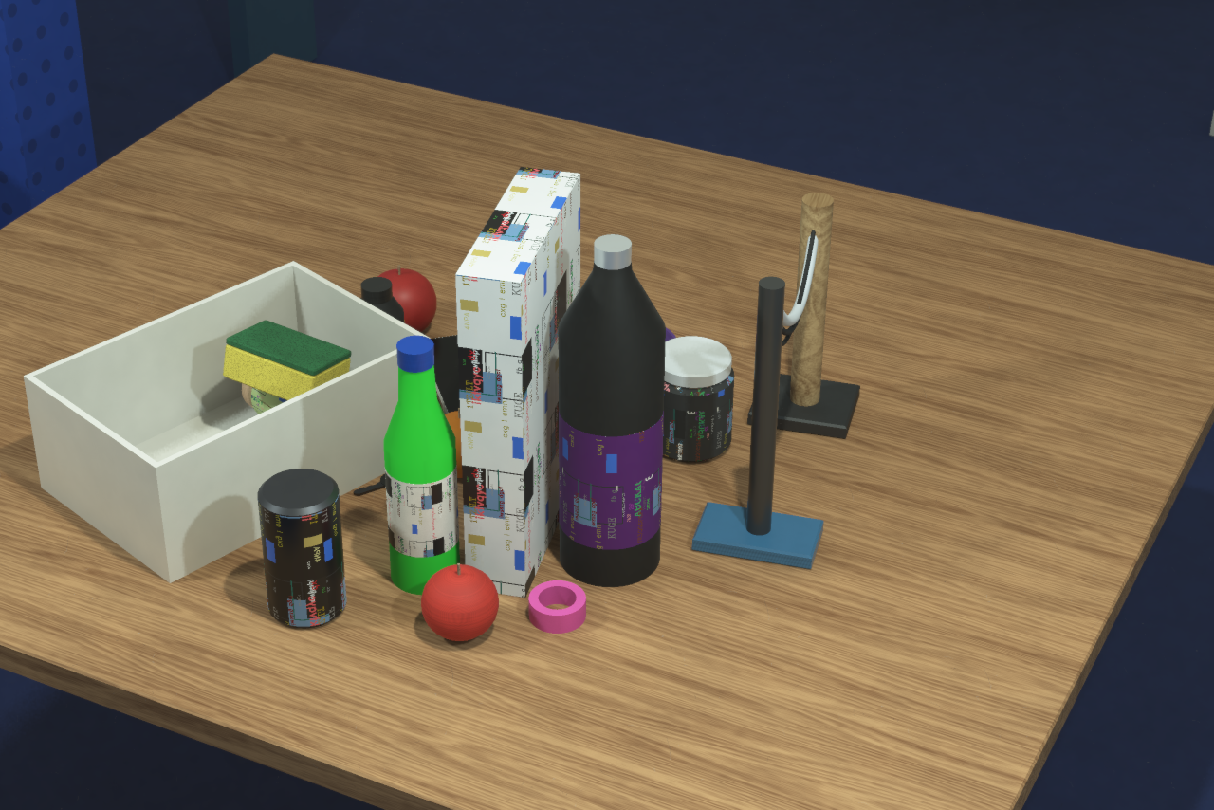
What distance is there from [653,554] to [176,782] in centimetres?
91.9

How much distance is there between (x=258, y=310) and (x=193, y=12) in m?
2.535

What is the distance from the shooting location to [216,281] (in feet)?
7.680

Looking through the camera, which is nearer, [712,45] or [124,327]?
[124,327]

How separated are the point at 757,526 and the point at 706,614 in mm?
107

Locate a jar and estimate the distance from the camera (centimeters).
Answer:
(697, 399), 201.7 centimeters

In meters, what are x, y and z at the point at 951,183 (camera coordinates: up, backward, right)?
(0.388, -3.884, 0.604)

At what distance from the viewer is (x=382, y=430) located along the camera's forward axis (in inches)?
79.42

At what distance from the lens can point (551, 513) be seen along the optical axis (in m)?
1.944

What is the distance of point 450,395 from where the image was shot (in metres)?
2.141

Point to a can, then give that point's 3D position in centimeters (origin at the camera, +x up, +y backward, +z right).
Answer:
[303,547], at (-11.6, -180.1, -24.7)

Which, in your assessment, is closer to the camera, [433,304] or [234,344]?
[234,344]

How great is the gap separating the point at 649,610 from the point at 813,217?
39.8 cm

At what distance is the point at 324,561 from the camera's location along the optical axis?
5.963 feet

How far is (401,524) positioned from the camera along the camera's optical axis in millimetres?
1854

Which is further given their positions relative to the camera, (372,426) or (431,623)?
(372,426)

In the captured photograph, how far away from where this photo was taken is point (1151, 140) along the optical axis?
403.3 centimetres

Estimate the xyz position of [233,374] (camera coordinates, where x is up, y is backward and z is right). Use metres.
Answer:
(0.028, -2.029, -0.342)

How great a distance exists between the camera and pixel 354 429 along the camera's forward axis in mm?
1989
